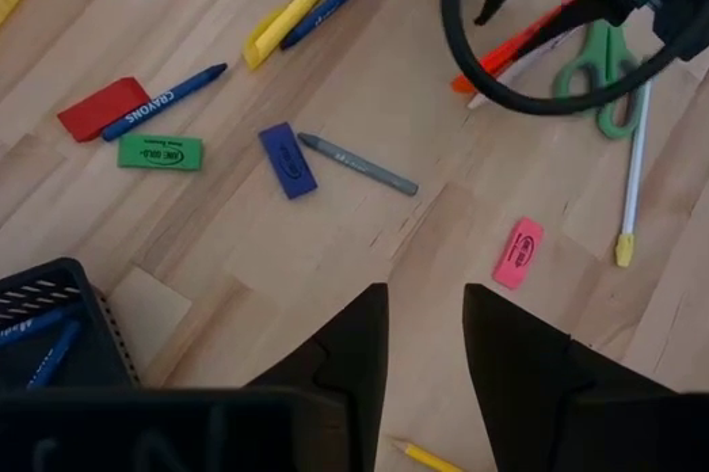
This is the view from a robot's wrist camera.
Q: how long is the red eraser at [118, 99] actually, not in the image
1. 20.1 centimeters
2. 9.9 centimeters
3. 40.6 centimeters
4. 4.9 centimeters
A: 4
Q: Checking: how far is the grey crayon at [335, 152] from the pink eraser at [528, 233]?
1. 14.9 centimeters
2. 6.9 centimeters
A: 1
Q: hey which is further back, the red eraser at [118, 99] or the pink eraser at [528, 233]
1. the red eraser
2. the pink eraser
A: 2
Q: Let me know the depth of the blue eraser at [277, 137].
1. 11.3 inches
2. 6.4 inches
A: 1
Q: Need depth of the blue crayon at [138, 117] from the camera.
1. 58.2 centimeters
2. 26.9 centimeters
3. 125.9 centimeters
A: 2
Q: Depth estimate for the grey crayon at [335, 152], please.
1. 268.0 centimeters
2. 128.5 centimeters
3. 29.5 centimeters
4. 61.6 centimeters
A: 3
